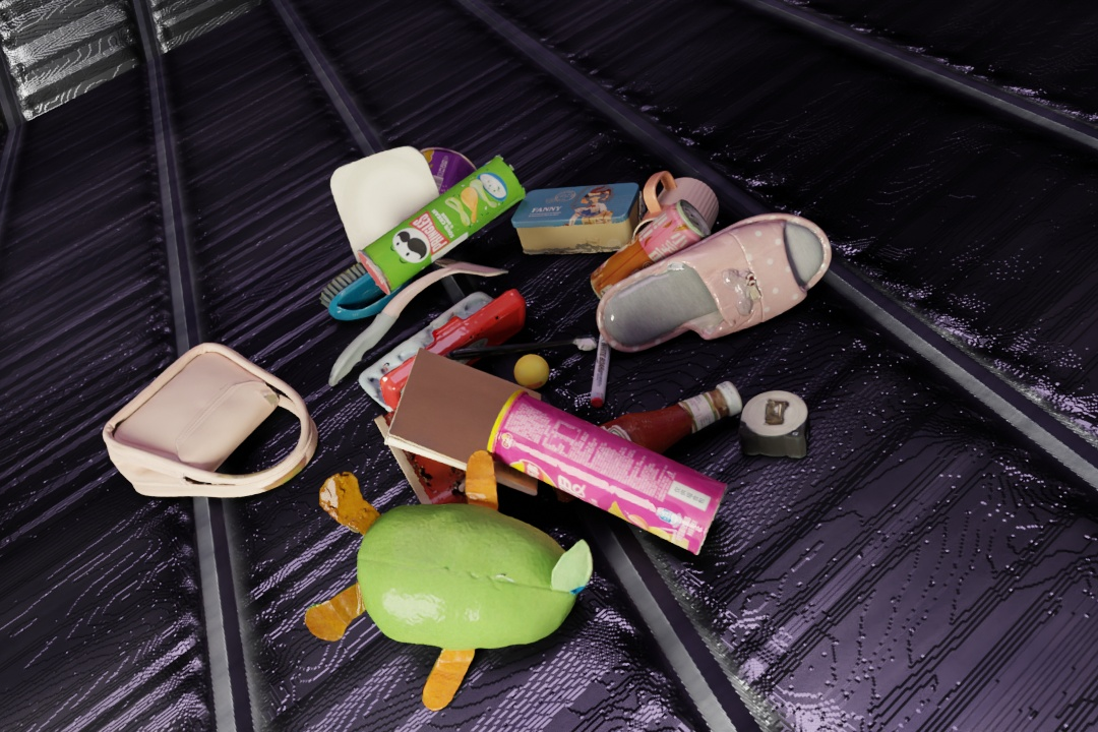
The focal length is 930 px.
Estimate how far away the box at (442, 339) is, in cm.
112.1
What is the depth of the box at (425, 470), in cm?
94.9
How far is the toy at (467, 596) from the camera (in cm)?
81.7
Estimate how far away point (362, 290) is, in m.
1.263
